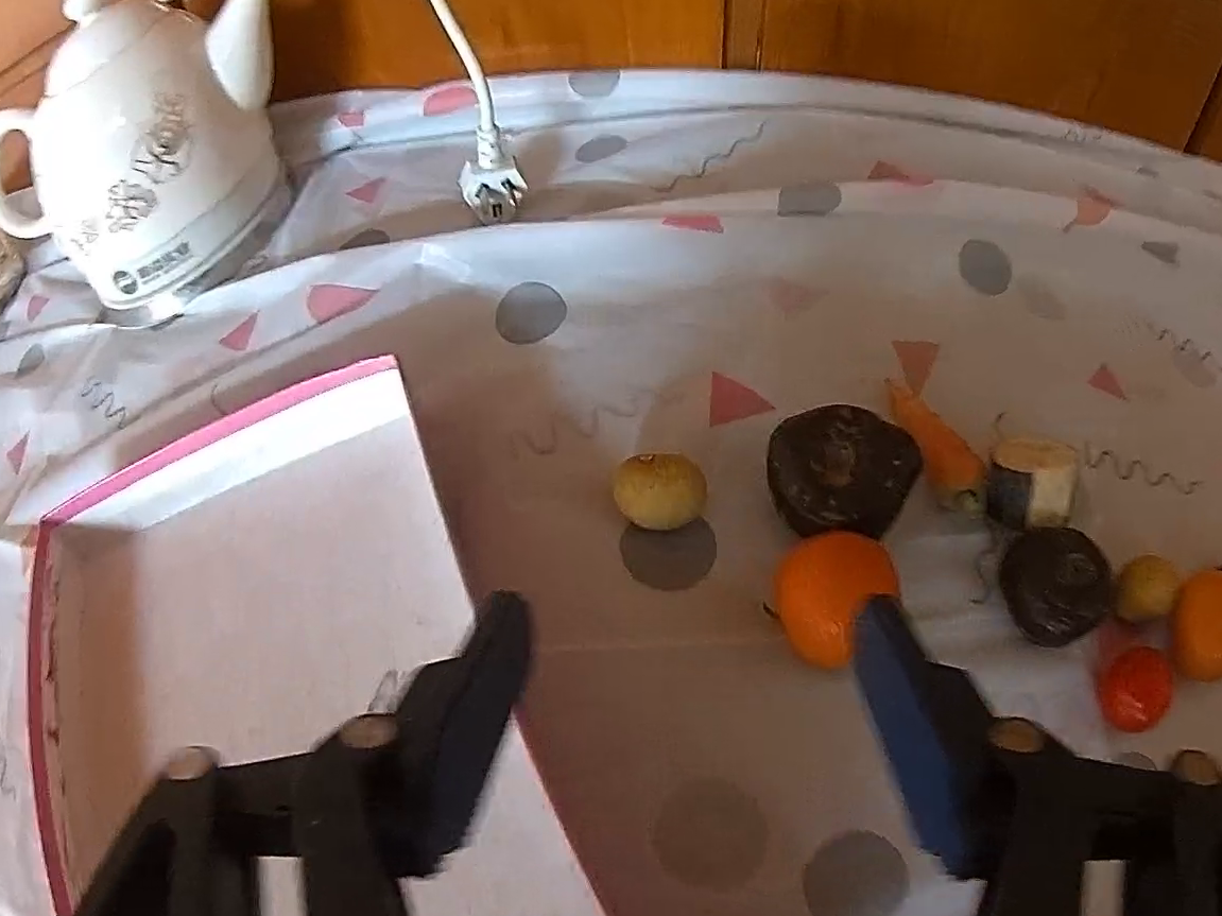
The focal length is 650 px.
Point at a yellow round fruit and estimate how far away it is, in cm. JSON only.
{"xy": [659, 491], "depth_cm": 19.8}
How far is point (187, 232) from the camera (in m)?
0.255
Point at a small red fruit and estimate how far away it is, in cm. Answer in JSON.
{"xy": [1134, 688], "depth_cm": 16.1}
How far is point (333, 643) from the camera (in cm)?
17.8
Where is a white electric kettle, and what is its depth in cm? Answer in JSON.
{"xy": [155, 182], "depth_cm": 22.3}
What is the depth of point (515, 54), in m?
0.346
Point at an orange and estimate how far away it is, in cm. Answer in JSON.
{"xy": [829, 595], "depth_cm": 16.6}
